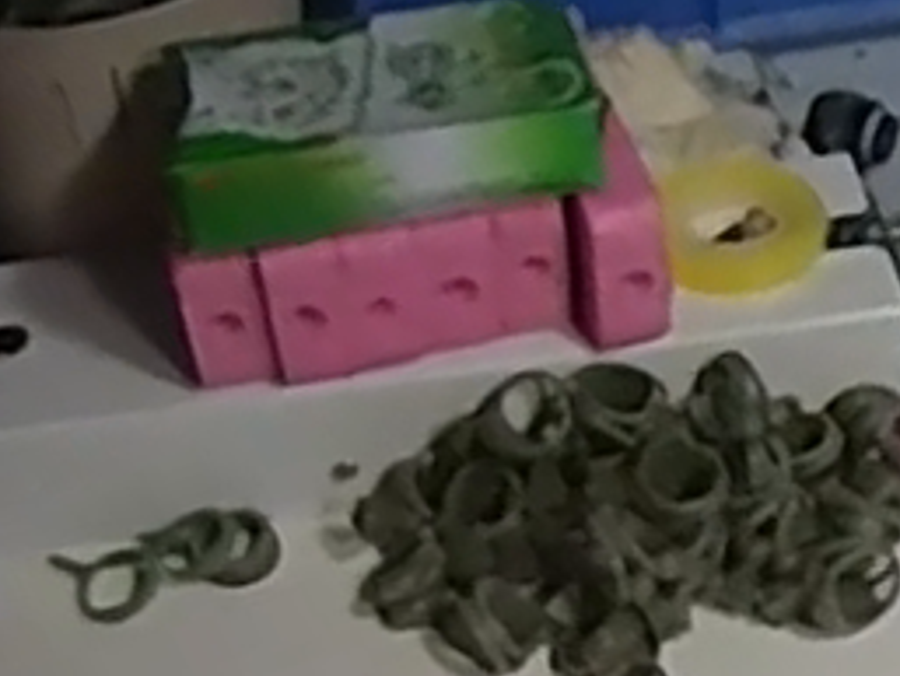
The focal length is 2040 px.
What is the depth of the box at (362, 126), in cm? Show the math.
Opposite edges: (169, 167), (605, 98)
Real size: about 10.9 cm
Size in pixels = sqrt((605 - 169)^2 + (167 - 98)^2) = 441 px
Depth = focal length * real size / size in pixels = 2040 * 10.9 / 441 = 50.4 cm
